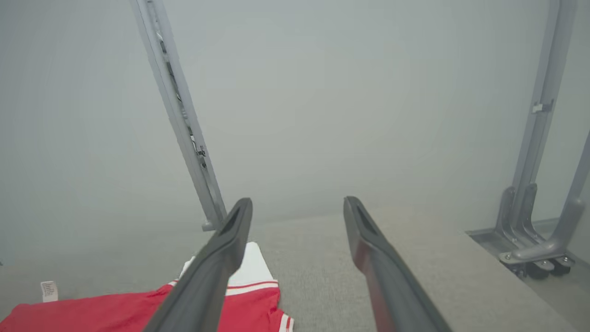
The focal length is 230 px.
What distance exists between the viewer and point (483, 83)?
0.589 m

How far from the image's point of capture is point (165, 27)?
56.7 centimetres

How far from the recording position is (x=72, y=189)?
72.6 centimetres

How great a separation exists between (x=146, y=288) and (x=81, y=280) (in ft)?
0.514

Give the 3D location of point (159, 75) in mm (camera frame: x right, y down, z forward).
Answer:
(-362, -240, 602)

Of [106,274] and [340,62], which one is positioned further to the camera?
[340,62]

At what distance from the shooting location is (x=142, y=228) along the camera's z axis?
0.776m

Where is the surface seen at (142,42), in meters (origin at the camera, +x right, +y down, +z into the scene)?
(-0.395, -0.320, 0.575)

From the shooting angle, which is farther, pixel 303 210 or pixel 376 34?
pixel 303 210

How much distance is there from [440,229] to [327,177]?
37.4cm

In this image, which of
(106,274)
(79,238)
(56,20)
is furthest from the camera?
(79,238)

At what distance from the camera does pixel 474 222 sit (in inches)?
29.92

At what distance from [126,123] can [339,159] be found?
2.087 feet

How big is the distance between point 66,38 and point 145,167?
39.9cm

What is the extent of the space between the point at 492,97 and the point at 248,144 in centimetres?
69.7

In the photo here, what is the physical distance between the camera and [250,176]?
72.0 centimetres

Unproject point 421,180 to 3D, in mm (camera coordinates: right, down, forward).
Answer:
(399, 49, 707)

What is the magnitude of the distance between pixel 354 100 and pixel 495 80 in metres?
0.377

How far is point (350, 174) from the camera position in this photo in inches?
27.91

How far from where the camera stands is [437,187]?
71.4 cm

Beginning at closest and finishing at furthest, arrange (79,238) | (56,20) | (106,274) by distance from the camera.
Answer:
(106,274)
(56,20)
(79,238)

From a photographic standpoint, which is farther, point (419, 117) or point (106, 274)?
point (419, 117)

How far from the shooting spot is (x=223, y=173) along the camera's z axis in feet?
2.359
